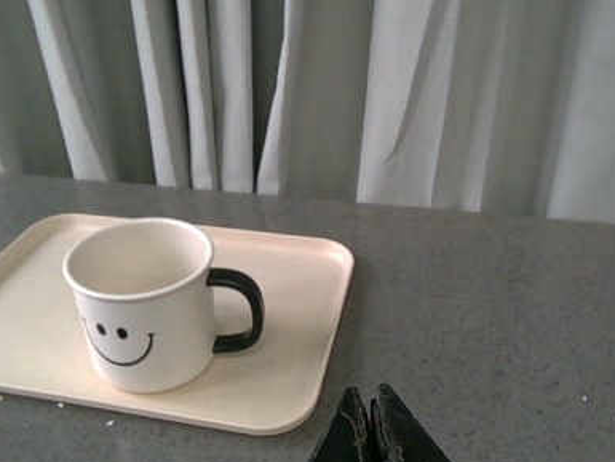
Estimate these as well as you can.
Looking at the mug seen at (141, 277), how wide is it?
A: 10.4cm
B: 22.3cm

A: 10.4cm

Find the depth of the mug seen at (141, 277).
A: 25.7cm
B: 44.1cm

B: 44.1cm

